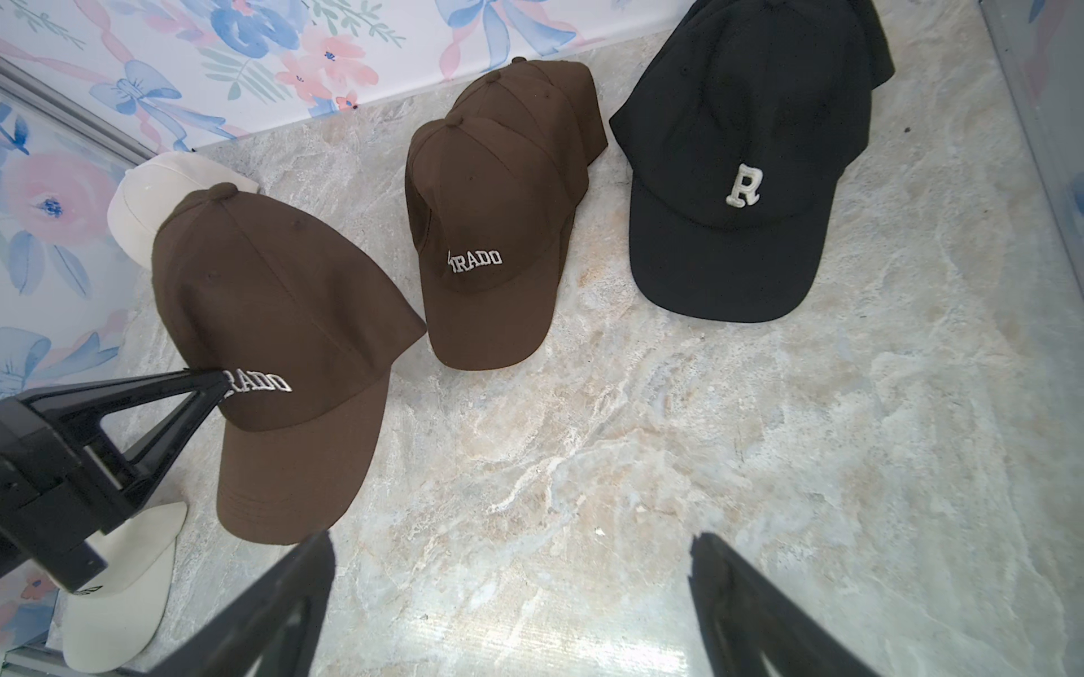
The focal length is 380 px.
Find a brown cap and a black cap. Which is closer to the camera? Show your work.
Brown cap: pixel (280, 308), depth: about 22.7 cm
Black cap: pixel (739, 125), depth: about 30.5 cm
Depths: 22.7 < 30.5
Closer: brown cap
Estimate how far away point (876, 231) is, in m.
0.35
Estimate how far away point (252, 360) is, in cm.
24.0
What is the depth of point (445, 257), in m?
0.39
